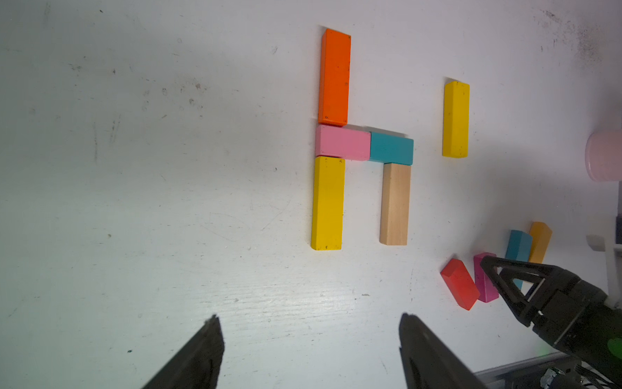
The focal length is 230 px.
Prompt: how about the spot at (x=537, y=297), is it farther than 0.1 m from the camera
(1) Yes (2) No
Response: (1)

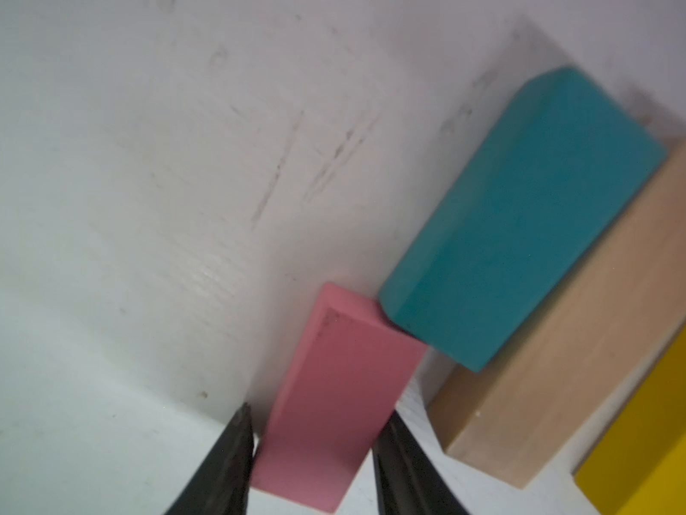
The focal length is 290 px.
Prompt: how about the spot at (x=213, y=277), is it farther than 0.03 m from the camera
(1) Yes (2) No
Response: (1)

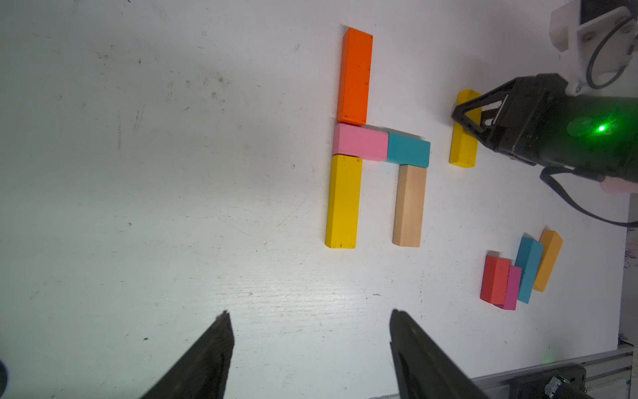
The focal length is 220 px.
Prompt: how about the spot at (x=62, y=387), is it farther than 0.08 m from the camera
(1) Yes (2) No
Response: (1)

